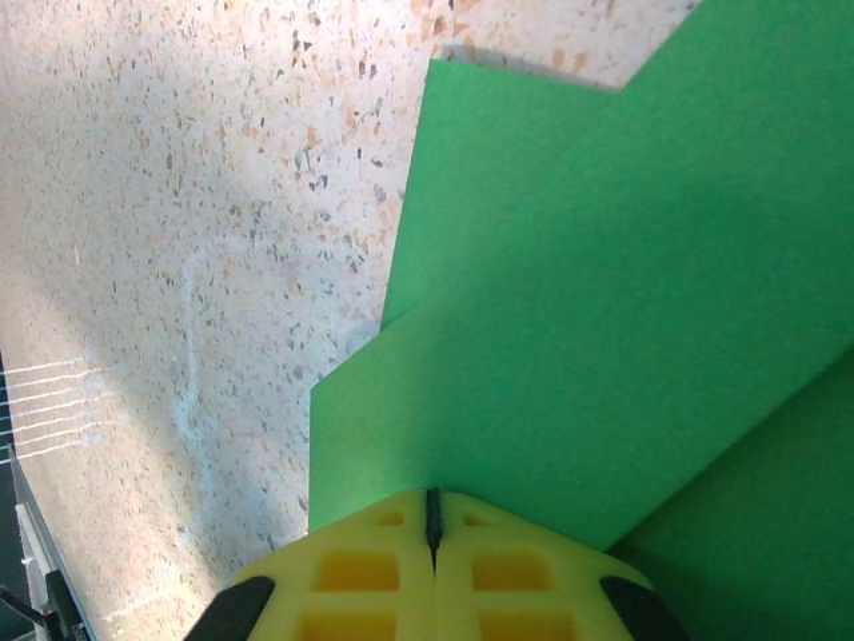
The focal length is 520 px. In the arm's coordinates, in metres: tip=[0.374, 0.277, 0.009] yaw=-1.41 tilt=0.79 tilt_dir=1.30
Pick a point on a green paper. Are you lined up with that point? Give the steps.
Green paper: at (749, 553)
Spot straight below the gripper: (447, 513)
Offset right in the image ≈ 0.048 m
Offset up in the image ≈ 0.014 m (measured parallel to the ground, though from here the point appears below the landing spot)
Image right, in the arm's axes = (cos(yaw), sin(yaw)) = (cos(-1.41), sin(-1.41)) = (0.160, -0.987)
Image up, in the arm's axes = (-sin(yaw), cos(yaw)) = (0.987, 0.160)
Move = offset right × image right + offset up × image up = 0.048 × (0.160, -0.987) + 0.014 × (0.987, 0.160) = (0.021, -0.045) m
Target = tip + move = (0.374, 0.277) + (0.021, -0.045) = (0.395, 0.232) m
Length of the move = √(0.021² + (-0.045)²) = 0.050 m
Lined up (within 0.02 m)? 0.050 ≥ 0.02, so no
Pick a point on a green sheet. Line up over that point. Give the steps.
Green sheet: at (659, 297)
Spot straight below the gripper: (447, 513)
Offset right in the image ≈ 0.037 m
Offset up in the image ≈ 0.043 m
Image right, in the arm's axes = (cos(yaw), sin(yaw)) = (cos(-1.41), sin(-1.41)) = (0.160, -0.987)
Image up, in the arm's axes = (-sin(yaw), cos(yaw)) = (0.987, 0.160)
Move = offset right × image right + offset up × image up = 0.037 × (0.160, -0.987) + 0.043 × (0.987, 0.160) = (0.048, -0.030) m
Target = tip + move = (0.374, 0.277) + (0.048, -0.030) = (0.422, 0.247) m
Length of the move = √(0.048² + (-0.030)²) = 0.057 m
Lined up to begin with (within 0.02 m)? 0.057 ≥ 0.02, so no
